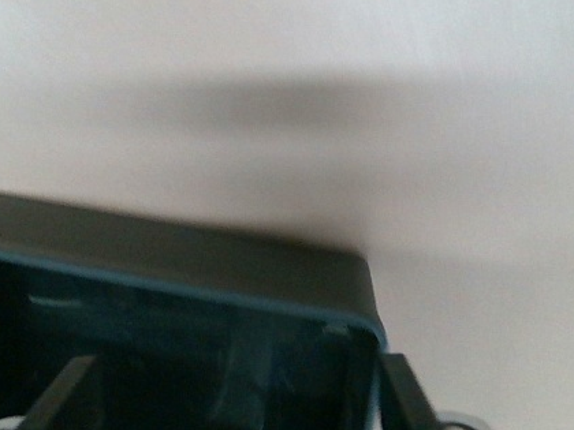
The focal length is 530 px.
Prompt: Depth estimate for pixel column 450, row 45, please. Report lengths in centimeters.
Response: 28.7

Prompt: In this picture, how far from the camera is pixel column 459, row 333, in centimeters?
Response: 33.8

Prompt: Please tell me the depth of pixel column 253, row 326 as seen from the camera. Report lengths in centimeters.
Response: 34.8

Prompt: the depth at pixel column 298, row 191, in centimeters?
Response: 32.8

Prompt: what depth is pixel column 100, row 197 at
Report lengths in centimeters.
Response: 35.4

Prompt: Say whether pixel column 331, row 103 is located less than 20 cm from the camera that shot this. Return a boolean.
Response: false

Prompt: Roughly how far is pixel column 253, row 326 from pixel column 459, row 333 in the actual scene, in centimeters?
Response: 13.0

